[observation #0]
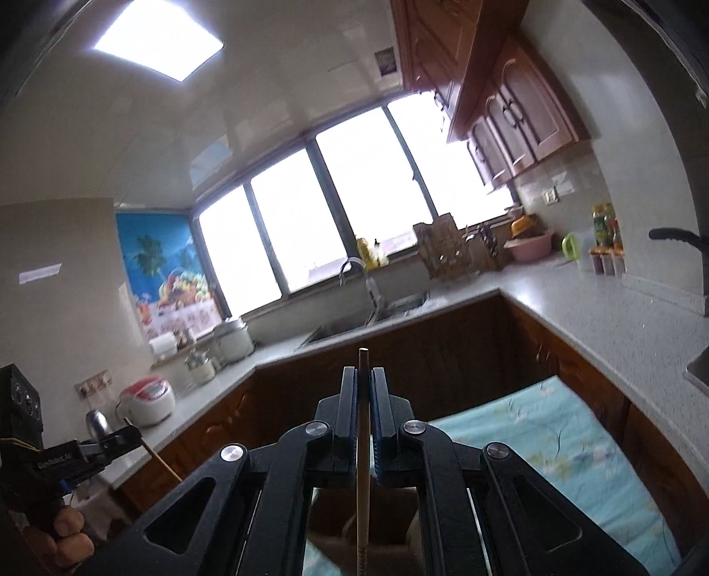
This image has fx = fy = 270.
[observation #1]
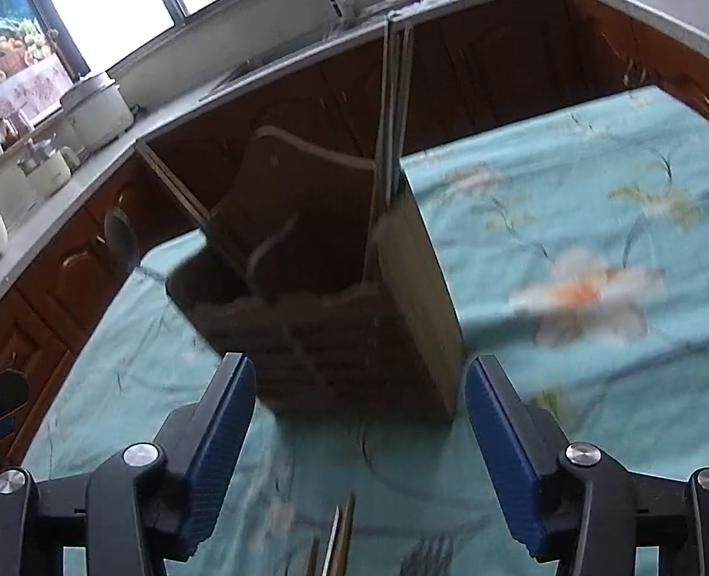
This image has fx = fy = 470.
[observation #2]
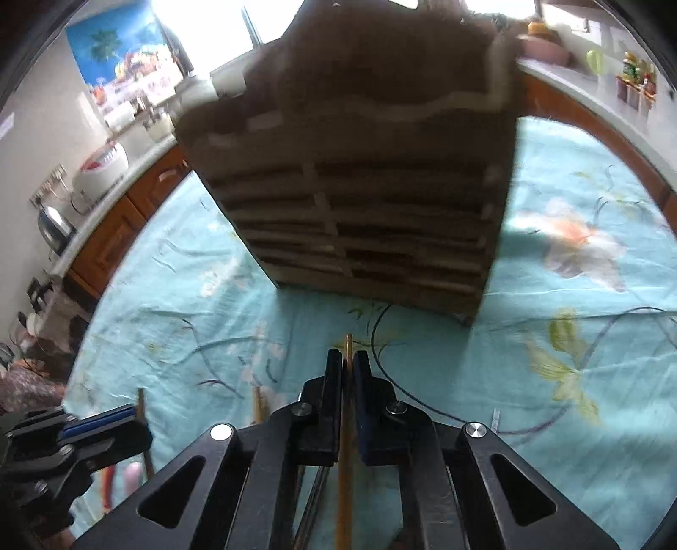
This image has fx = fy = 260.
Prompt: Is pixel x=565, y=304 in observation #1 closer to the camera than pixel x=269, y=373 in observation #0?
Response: yes

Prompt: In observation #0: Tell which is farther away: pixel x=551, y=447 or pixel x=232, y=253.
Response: pixel x=232, y=253

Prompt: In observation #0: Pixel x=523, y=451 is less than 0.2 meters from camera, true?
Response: no

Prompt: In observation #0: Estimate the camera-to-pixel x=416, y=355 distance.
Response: 1.19 meters

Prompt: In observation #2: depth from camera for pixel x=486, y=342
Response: 0.12 meters

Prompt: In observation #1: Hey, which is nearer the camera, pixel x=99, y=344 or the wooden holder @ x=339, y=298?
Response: the wooden holder @ x=339, y=298

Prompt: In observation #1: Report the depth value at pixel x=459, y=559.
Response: 0.20 meters

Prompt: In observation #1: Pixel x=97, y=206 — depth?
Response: 1.17 meters

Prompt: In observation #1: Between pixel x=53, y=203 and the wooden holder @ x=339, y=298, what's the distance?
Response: 1.37 meters

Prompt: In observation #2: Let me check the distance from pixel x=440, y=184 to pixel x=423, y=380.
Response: 0.09 meters

